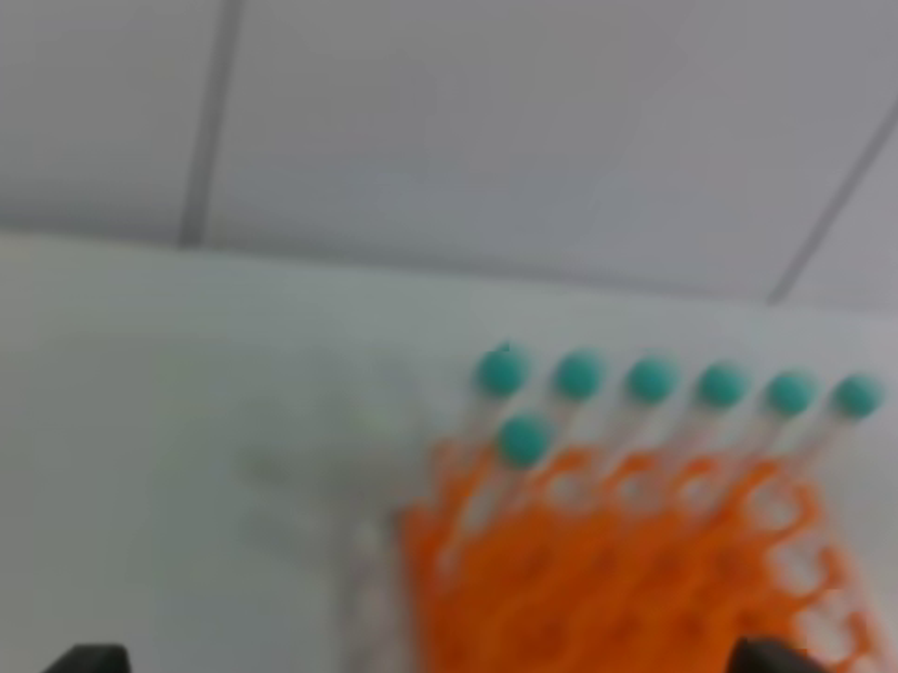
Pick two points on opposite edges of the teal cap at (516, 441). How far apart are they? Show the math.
Actual span ≈ 2.1 cm
Edge pixels: (497, 441), (549, 441)
Span in pixels = 549 − 497 = 52 px
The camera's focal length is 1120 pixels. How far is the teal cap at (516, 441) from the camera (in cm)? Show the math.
Distance from the camera = focal length × actual span / span in pixels = 1120 × 2.1 / 52 = 45.2 cm
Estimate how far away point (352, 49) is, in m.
0.538
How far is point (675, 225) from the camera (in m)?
0.653
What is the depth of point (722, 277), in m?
0.687
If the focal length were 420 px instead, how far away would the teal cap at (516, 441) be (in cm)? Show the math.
Distance from the camera = focal length × actual span / span in pixels = 420 × 2.1 / 52 = 17.0 cm
